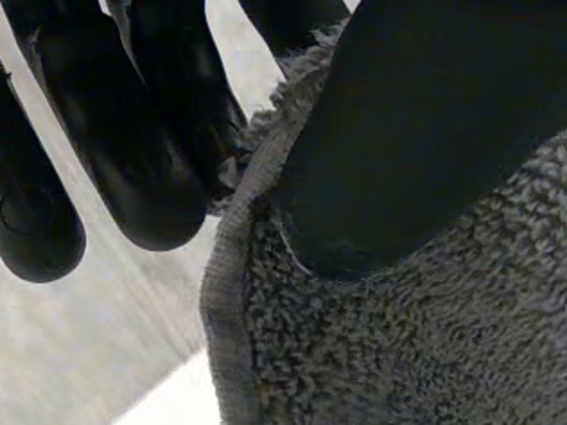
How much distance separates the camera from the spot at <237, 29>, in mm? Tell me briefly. Around 846 mm.
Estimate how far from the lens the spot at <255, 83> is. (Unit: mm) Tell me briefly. Maybe 855 mm.
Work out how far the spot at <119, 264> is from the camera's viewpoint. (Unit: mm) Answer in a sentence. It's about 759 mm away.
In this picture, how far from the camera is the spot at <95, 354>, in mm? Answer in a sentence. The spot at <95, 354> sits about 741 mm away.
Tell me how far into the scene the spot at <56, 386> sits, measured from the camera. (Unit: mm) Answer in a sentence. I'd estimate 718 mm.
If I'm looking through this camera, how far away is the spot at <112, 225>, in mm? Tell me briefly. Approximately 758 mm.
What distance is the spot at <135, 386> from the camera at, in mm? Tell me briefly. Approximately 761 mm.
